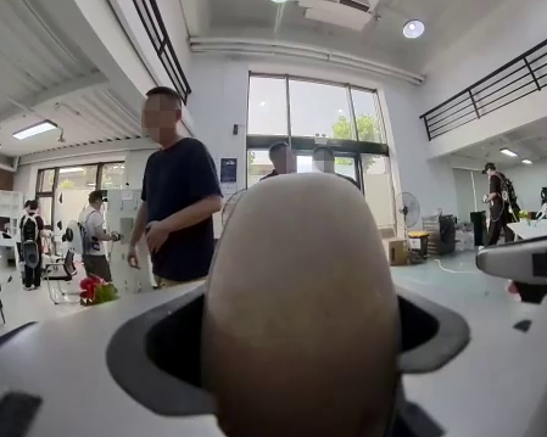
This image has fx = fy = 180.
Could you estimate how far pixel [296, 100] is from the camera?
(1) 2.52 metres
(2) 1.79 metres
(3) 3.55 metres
3

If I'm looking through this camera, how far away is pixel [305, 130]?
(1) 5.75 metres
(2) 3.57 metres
2

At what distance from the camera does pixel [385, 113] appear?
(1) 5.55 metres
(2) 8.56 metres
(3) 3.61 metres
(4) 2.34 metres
3

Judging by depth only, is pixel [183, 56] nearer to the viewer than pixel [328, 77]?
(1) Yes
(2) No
1

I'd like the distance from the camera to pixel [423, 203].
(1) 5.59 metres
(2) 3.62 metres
2

